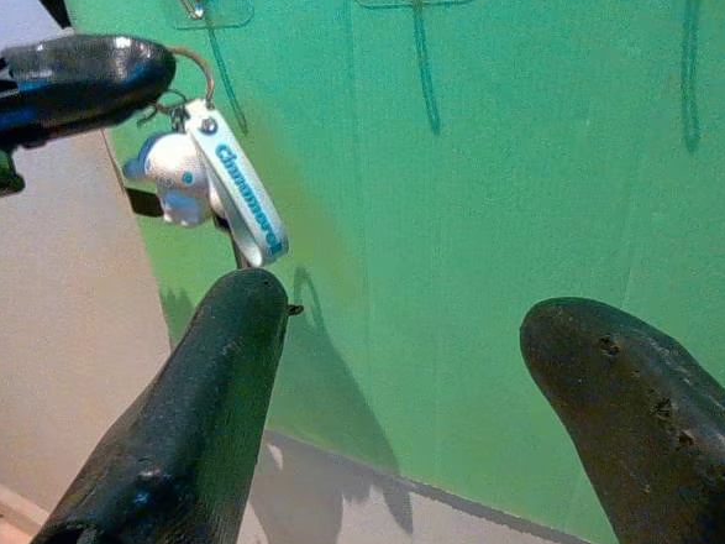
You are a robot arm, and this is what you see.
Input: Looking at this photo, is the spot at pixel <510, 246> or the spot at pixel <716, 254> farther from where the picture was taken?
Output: spot at pixel <510, 246>
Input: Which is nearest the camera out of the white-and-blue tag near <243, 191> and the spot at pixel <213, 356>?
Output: spot at pixel <213, 356>
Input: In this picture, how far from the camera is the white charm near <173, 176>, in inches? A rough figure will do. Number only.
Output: 8
